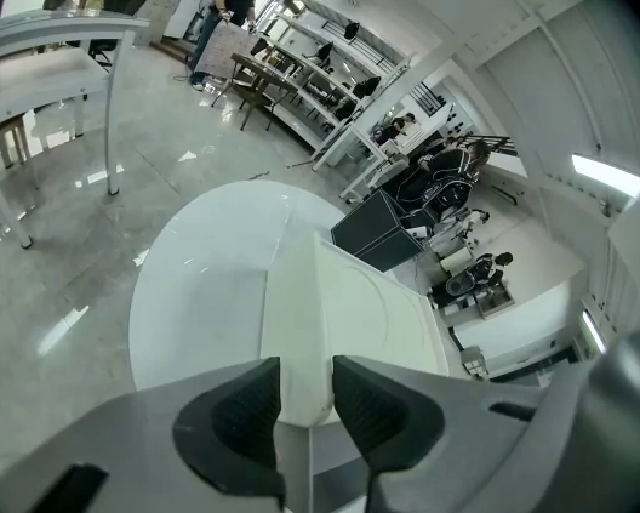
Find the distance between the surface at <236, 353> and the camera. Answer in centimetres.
13.6 centimetres
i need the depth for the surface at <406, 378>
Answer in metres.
0.061 metres
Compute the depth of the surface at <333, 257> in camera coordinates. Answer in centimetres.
15.9 centimetres
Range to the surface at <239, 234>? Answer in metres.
0.204 metres
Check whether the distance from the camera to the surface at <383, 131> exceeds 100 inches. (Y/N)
Y
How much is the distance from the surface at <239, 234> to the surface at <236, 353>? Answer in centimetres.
13.1 centimetres
